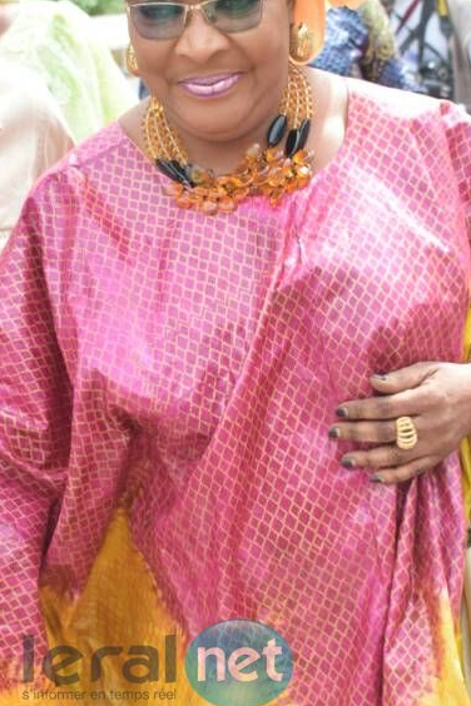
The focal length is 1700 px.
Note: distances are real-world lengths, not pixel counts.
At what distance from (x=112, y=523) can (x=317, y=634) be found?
0.40 m

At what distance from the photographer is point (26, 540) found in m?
2.57

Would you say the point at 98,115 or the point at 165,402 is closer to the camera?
the point at 165,402

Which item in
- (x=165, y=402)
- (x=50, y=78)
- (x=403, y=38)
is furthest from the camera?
(x=403, y=38)

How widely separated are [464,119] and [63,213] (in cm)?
63

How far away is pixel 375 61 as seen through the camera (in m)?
4.82

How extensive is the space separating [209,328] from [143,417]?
0.16m

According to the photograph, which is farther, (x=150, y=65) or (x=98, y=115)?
(x=98, y=115)

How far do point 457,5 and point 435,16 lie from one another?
4.6 inches

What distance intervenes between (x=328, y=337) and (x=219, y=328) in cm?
16

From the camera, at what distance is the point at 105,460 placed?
2.52m

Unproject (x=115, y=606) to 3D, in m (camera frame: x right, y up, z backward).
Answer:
(-0.19, -0.41, -2.73)

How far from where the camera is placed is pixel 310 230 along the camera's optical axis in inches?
96.1

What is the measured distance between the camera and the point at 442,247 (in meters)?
2.47

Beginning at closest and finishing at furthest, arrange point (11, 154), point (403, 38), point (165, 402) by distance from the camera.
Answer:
point (165, 402)
point (11, 154)
point (403, 38)

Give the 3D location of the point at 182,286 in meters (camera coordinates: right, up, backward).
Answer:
(-0.08, 0.10, -2.46)

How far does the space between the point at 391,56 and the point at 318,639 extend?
2.75 m

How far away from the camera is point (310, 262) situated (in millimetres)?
2405

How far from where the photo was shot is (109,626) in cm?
274

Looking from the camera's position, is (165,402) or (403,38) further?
(403,38)

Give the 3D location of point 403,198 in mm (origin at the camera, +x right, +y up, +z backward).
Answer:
(245, 226, -2494)

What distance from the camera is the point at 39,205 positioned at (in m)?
2.55

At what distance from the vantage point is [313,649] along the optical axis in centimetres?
247
